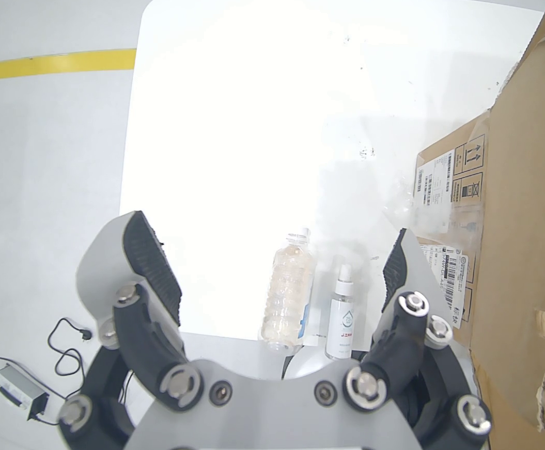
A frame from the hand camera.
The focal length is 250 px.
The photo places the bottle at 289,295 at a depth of 14.0 inches.
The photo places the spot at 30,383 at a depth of 42.6 inches.
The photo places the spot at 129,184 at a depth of 16.6 inches.
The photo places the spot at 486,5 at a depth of 14.2 inches.
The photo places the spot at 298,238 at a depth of 13.9 inches.
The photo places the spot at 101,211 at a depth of 42.3 inches.
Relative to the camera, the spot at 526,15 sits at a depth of 13.8 inches.
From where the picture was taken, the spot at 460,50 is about 14.5 inches away.
